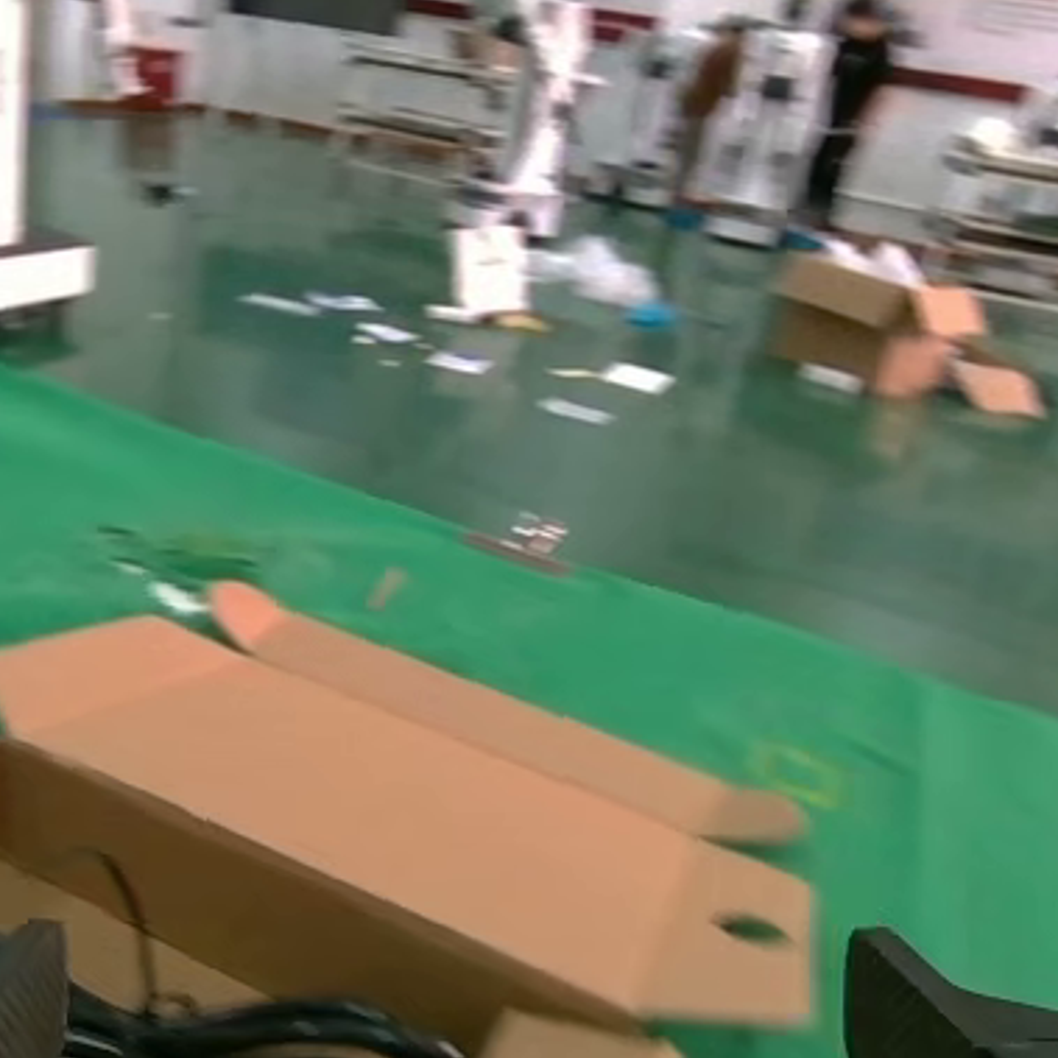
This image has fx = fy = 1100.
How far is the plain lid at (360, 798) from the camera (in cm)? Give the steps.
Real span ≈ 31.8 cm
Opposite edges: (10, 651), (808, 986)
Span in the image = √((808 − 10)² + (986 − 651)²) = 865 px
Distance from the camera = focal length × real span / span in the image = 1100 × 31.8 / 865 = 40.4 cm
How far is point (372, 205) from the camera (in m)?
5.371
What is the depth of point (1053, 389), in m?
4.262
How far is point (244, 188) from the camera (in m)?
5.340
